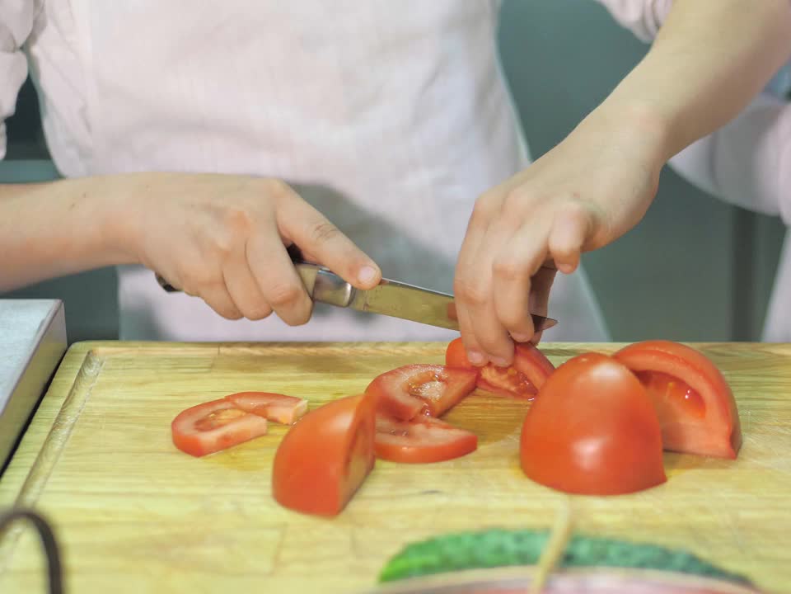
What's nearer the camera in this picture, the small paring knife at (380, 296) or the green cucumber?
The green cucumber
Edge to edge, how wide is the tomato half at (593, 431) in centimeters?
Around 7.0 cm
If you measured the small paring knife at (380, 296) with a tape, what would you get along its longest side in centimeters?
Around 21.2 cm
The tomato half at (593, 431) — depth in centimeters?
Around 69.1 cm
